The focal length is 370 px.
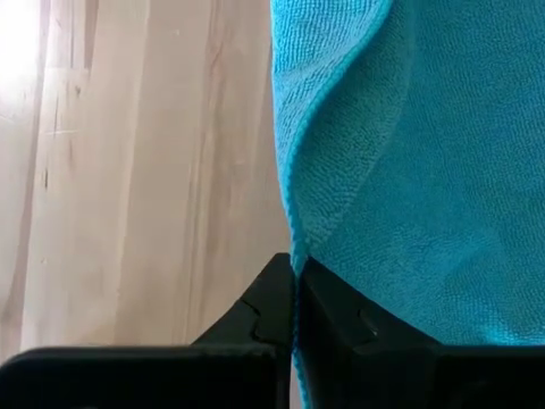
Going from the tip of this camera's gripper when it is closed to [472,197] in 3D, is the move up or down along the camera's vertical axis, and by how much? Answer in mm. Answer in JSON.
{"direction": "up", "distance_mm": 24}

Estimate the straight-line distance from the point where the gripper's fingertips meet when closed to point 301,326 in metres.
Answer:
0.022

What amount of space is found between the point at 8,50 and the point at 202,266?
230 mm

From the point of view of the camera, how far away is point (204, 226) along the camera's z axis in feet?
0.790

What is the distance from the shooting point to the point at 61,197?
0.885 feet

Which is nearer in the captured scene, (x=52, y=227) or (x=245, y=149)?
(x=245, y=149)

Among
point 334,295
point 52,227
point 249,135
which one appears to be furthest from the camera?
point 52,227

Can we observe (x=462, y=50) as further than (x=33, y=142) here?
No

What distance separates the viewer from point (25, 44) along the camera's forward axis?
27.6cm

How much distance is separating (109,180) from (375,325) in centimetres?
24.0

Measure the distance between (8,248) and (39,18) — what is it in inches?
7.04

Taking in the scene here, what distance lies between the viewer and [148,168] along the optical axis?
0.251 metres

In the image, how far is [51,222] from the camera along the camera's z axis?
0.895 ft

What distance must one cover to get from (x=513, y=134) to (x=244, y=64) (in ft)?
0.504

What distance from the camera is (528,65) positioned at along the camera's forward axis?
0.174 meters

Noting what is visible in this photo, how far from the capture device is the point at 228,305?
0.238 m

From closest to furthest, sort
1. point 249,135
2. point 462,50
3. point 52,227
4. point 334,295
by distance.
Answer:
1. point 334,295
2. point 462,50
3. point 249,135
4. point 52,227

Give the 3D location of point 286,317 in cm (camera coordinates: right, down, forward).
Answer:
(0.3, 2.1, 6.8)

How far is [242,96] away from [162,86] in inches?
2.27

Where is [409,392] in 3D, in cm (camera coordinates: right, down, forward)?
(1.5, 2.1, 4.1)

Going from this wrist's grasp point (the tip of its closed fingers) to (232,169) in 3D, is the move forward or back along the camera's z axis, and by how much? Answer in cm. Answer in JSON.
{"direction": "forward", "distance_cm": 12.5}

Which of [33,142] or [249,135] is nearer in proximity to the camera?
[249,135]

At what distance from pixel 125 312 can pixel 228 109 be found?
0.160m

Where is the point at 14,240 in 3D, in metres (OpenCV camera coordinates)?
(-0.204, 0.028, 0.283)

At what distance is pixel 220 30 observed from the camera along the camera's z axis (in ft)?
0.772

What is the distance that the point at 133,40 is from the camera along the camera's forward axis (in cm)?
25.2

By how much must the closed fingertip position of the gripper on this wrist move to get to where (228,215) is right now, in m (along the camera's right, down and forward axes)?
(-0.036, -0.013, 0.127)
